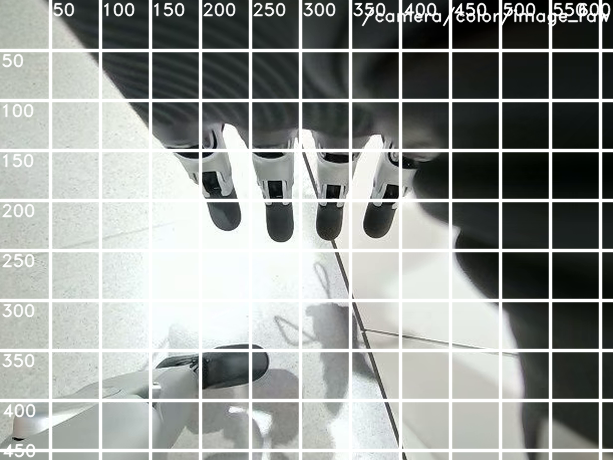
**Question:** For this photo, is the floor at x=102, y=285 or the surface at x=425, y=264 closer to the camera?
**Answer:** The surface at x=425, y=264.

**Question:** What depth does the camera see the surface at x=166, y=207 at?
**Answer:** 572 millimetres.

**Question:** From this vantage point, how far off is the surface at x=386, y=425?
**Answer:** 526 millimetres.

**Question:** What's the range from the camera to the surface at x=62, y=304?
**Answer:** 517 millimetres.

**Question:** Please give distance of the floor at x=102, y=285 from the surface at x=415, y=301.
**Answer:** 508 millimetres.

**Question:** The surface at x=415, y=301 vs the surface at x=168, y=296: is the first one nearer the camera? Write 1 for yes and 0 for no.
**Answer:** 1

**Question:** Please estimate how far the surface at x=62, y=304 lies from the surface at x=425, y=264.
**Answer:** 572 millimetres.

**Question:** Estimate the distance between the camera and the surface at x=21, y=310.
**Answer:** 506 millimetres.

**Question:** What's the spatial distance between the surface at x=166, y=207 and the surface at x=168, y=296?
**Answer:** 162 millimetres.

